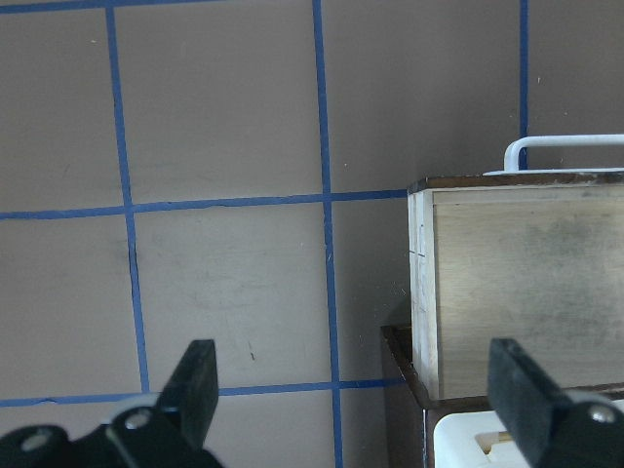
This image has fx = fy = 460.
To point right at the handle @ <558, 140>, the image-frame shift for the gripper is up.
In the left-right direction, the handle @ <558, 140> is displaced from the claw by 0.191 meters to the right.
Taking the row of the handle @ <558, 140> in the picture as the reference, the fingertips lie below it.
